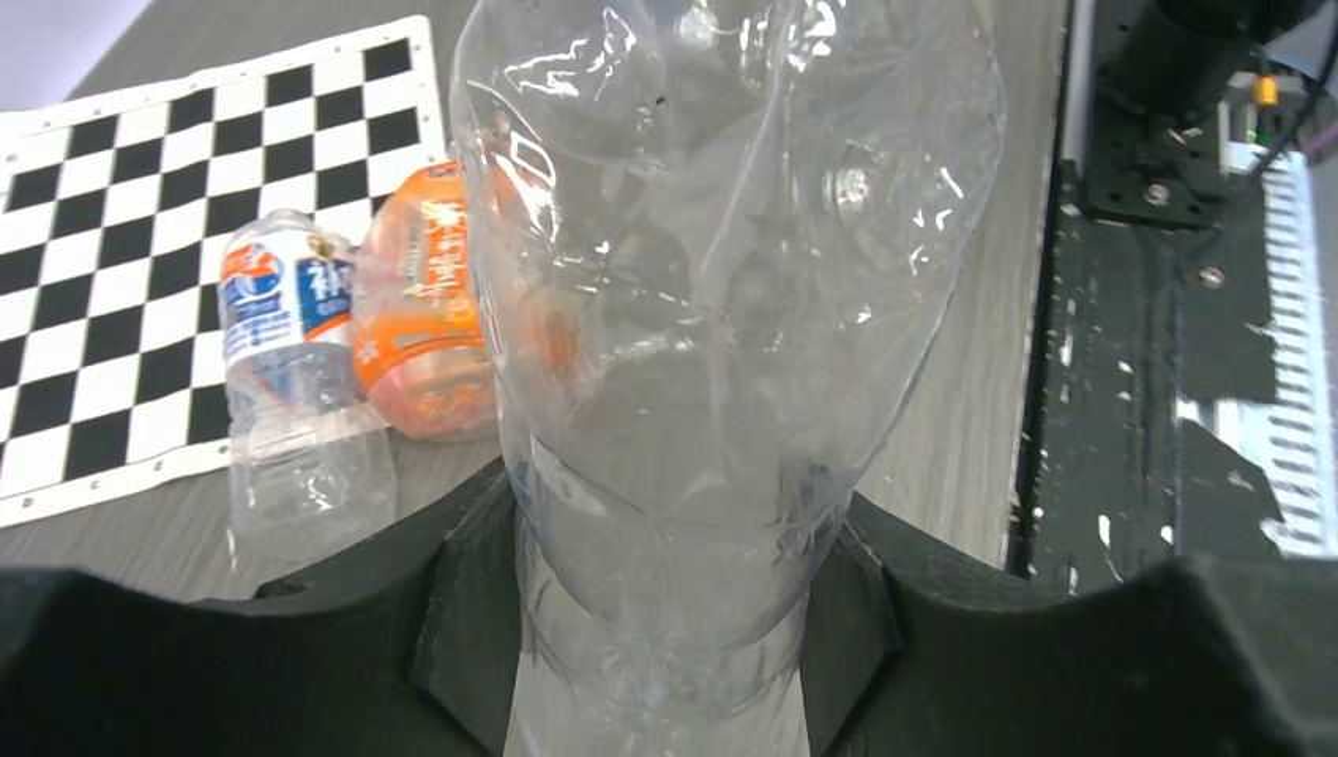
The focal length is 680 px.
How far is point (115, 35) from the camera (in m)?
0.55
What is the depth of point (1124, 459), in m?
0.33
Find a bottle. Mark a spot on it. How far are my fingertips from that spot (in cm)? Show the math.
Where the fingertips would meet: at (654, 464), depth ≈ 14.9 cm
Bottle: at (420, 355), depth ≈ 30.8 cm
Ahead = object depth - fingertip depth = 30.8 - 14.9 = 15.9 cm
Right of the fingertips ≈ -10.9 cm
Down from the fingertips ≈ -3.0 cm
Straight-line distance = √(ahead² + right² + down²) = √(15.9² + (-10.9)² + (-3.0)²) = 19.5 cm
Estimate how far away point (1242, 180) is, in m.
0.39
